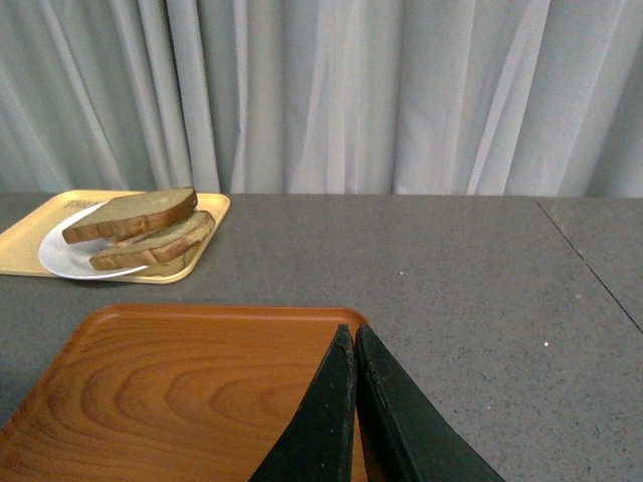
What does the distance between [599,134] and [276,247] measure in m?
0.529

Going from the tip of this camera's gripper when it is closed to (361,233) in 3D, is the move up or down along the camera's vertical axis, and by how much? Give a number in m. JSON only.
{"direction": "up", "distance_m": 0.040}

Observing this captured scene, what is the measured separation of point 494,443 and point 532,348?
0.121m

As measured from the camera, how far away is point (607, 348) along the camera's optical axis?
1.296 ft

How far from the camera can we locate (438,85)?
1.804 ft

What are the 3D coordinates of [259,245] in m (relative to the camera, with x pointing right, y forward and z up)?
(-0.087, 0.560, 0.000)

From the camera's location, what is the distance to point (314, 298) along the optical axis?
46.5 centimetres

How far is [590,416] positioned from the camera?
13.22 inches

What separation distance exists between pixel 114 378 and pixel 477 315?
374 millimetres

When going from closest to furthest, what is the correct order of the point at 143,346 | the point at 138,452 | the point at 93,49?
the point at 138,452 < the point at 143,346 < the point at 93,49

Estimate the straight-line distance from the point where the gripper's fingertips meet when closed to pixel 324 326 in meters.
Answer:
0.332

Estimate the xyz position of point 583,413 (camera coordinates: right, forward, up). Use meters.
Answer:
(0.223, 0.338, -0.143)

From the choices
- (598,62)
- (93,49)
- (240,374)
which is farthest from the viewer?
(93,49)

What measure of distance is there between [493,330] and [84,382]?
406 mm

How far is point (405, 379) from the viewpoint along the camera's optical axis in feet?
0.254

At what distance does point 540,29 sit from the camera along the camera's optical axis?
0.498 meters

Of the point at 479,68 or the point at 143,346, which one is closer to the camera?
the point at 143,346

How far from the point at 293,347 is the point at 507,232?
36.6 cm

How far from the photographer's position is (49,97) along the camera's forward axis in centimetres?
64.1

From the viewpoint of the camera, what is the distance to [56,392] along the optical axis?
0.360 meters

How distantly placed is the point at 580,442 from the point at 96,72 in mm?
753

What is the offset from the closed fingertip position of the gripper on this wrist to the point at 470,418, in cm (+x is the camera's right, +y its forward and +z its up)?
(11.8, 23.5, -12.3)

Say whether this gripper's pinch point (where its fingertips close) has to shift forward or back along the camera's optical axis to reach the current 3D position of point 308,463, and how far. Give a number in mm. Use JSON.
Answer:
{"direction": "back", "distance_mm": 42}

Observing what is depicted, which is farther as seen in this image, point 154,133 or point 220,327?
point 154,133

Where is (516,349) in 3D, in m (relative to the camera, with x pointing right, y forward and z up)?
(0.195, 0.397, -0.104)

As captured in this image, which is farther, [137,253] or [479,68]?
[479,68]

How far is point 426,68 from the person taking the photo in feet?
1.784
